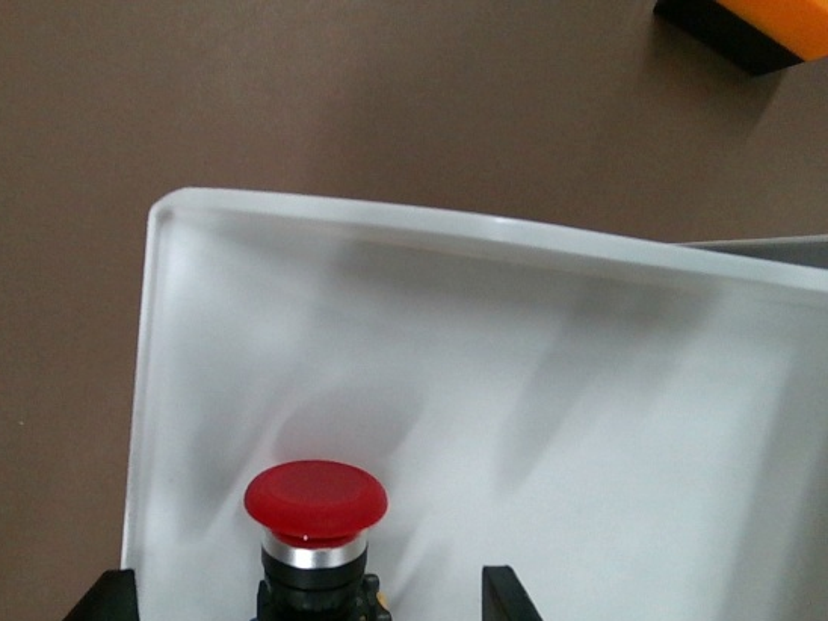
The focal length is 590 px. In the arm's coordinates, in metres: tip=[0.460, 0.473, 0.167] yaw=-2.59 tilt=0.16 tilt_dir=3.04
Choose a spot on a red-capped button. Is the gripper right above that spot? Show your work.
Red-capped button: pixel (313, 503)
Going straight down, the gripper lands at: (309, 577)
Offset right in the image ~ 0.001 m
Offset up in the image ~ 0.021 m
Image right, in the arm's axes = (cos(yaw), sin(yaw)) = (cos(-2.59), sin(-2.59)) = (-0.852, -0.524)
Image up, in the arm's axes = (-sin(yaw), cos(yaw)) = (0.524, -0.852)
Move = offset right * image right + offset up * image up = 0.001 * (-0.852, -0.524) + 0.021 * (0.524, -0.852) = (0.010, -0.018) m
New position = tip + move = (0.460, 0.473) + (0.010, -0.018) = (0.470, 0.455) m
Length of the move = sqrt(0.010**2 + (-0.018)**2) = 0.021 m
Lined up (within 0.02 m)? 0.021 >= 0.02, so no
